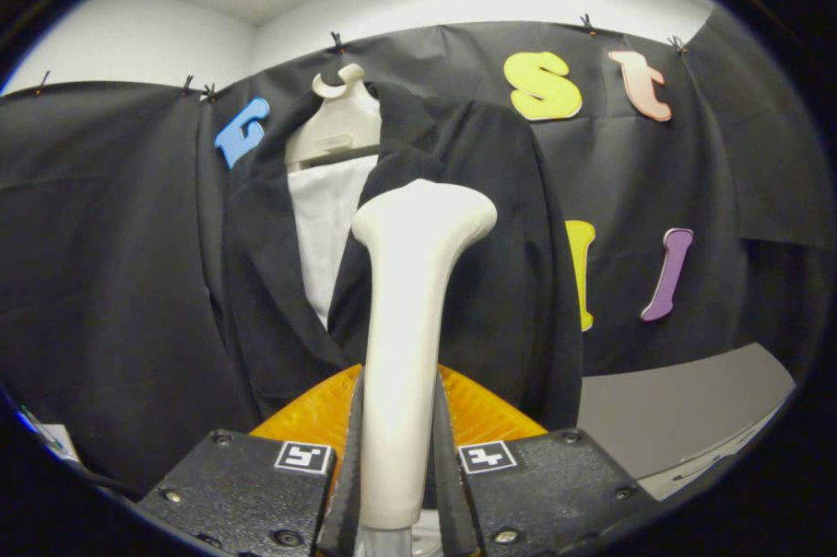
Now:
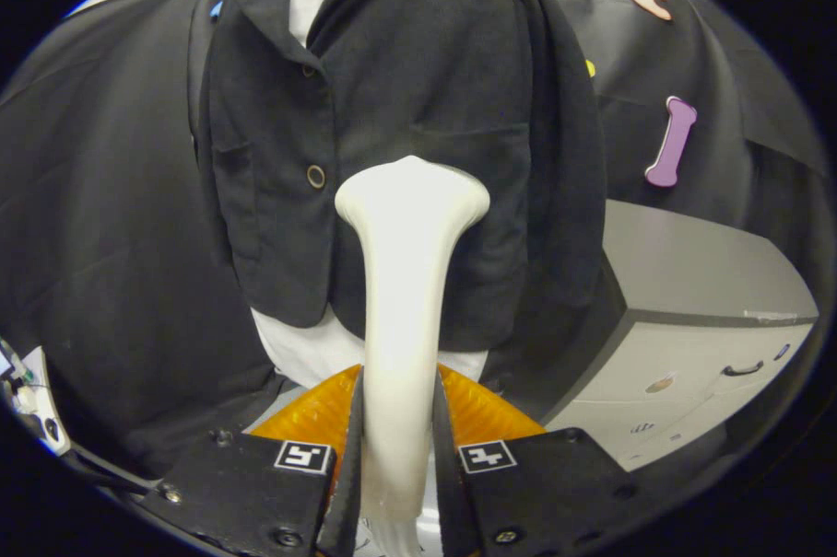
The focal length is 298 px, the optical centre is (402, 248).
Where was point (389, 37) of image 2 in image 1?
hidden
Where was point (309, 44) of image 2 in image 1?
[331, 326]
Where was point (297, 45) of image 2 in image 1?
[320, 329]
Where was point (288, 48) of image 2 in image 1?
[313, 334]
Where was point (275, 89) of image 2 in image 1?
[307, 363]
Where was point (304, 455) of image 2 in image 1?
on the gripper
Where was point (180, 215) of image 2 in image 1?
[202, 359]
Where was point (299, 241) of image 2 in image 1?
hidden
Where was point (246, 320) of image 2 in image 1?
hidden
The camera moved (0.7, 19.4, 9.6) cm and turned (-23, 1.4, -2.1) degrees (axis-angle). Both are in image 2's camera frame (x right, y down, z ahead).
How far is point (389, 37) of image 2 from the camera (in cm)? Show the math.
Match in image 1: hidden, so can't triangulate
Estimated depth ≈ 18.7 cm
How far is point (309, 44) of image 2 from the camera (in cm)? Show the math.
Match in image 1: (331, 326)
Lens distortion: too large to triangulate
Estimated depth ≈ 20.6 cm
